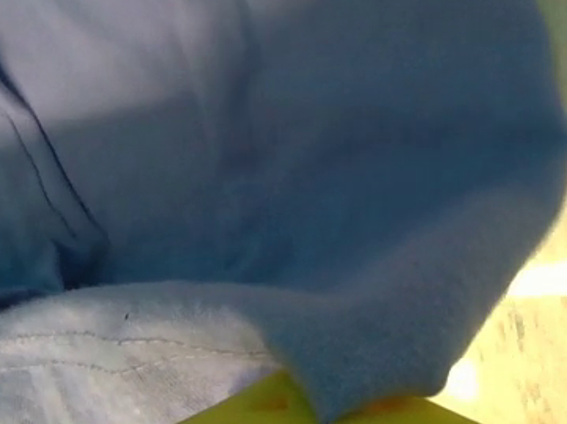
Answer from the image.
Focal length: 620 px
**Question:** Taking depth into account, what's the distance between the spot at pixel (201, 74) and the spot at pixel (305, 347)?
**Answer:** 13.8 cm

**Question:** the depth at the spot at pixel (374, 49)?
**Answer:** 17.3 cm

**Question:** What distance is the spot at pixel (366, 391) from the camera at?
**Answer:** 8.1 cm

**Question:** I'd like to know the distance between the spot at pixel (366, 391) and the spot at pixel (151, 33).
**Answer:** 16.2 cm

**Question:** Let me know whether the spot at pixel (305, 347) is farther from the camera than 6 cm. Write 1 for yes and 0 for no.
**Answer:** 1

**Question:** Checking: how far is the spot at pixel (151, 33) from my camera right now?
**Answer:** 20.8 cm

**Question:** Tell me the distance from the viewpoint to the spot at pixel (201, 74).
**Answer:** 20.2 cm

